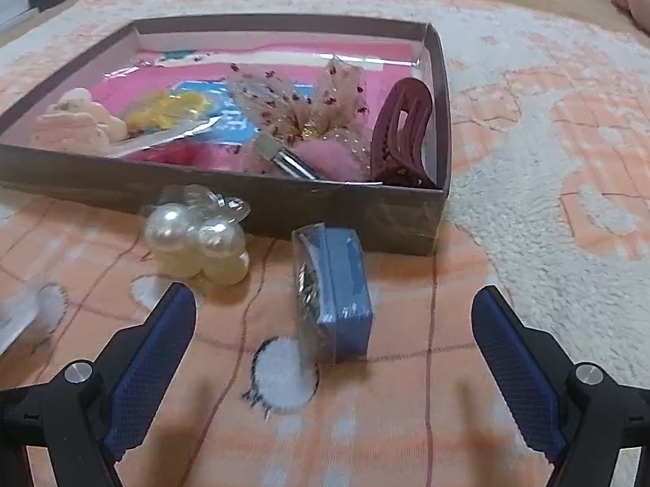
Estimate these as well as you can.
### What would you say the width of the small blue box at (335,311) is (mm)? A rough figure will do. Leave out the unit.
25

### Which has the larger depth value, the small blue box at (335,311) or the brown box at (397,220)?
brown box

